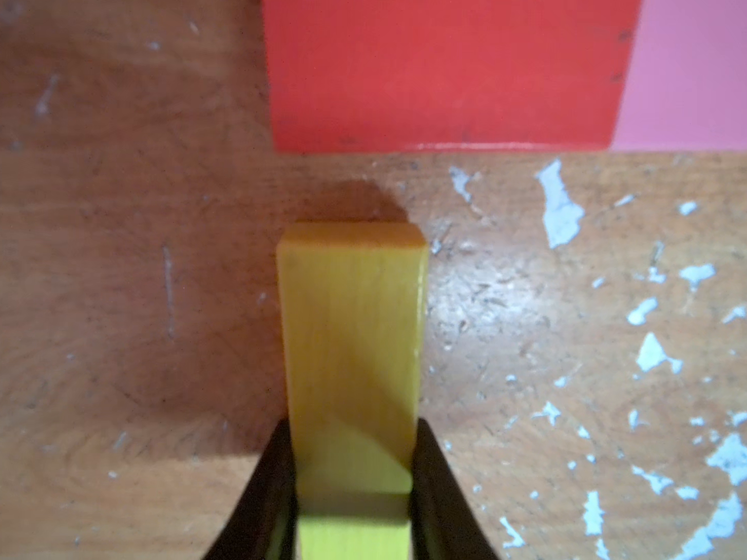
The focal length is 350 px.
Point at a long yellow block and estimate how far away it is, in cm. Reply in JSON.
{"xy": [352, 270], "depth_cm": 6.7}
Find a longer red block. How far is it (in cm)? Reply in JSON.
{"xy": [527, 64], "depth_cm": 5.8}
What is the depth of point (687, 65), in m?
0.060
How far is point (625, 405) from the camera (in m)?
0.100
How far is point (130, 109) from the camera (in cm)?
6.7
